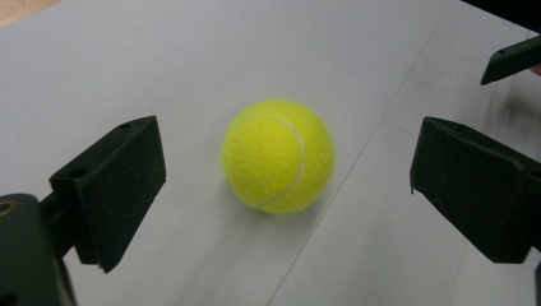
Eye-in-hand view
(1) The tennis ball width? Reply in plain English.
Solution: The breadth of the tennis ball is about 6 centimeters.
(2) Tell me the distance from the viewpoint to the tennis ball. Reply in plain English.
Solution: The tennis ball appears at a camera distance of 13 centimeters.
